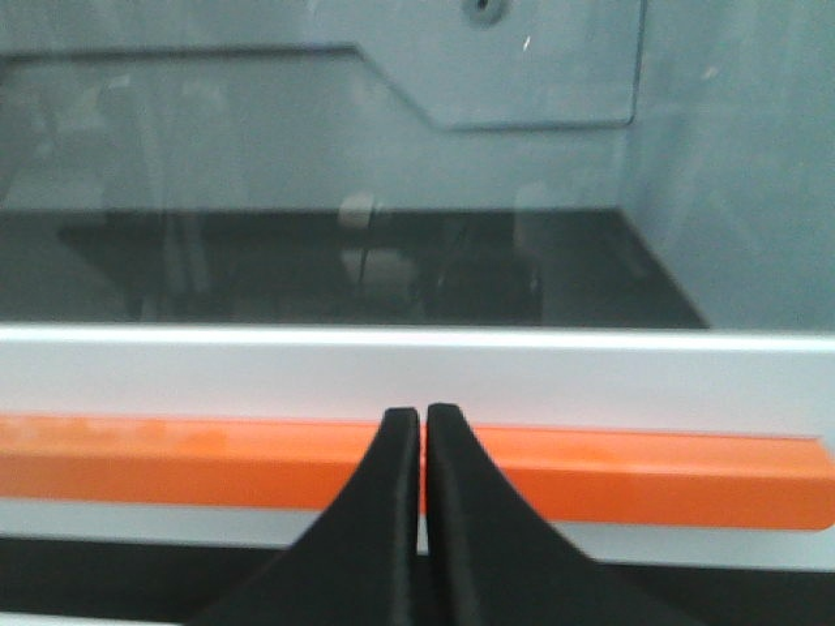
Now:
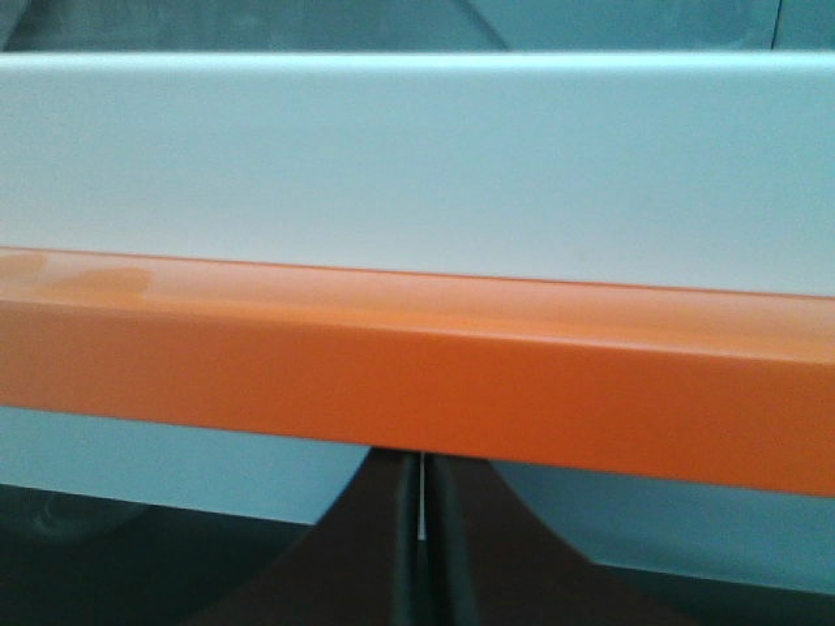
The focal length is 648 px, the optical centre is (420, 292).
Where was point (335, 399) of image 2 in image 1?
[322, 467]
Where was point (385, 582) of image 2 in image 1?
on the gripper
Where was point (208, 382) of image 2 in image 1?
[263, 463]
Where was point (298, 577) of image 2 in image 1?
on the gripper
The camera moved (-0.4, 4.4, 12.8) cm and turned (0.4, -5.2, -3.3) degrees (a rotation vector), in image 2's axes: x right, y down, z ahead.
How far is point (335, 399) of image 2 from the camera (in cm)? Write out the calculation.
Same point in image 1: (322, 467)
Lens distortion: small
With the camera's turn undone = (322, 467) rotated by (-0.4, 5.2, 3.3) degrees = (371, 466)
Parallax in y = 466 - 399 = 67 px
Pixels from centre = 466 - 292 = 174 px
Depth = (focal length · move down - pixels from centre · move ahead) / parallax = (648 · 4.4 - 174 · 12.8) / 67 = (2851.2 - 2227.2) / 67 = 624 / 67 = 9.3 cm
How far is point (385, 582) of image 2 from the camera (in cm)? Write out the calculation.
Same point in image 1: it moves with the camera, so can't triangulate
Estimated depth ≈ 6.5 cm
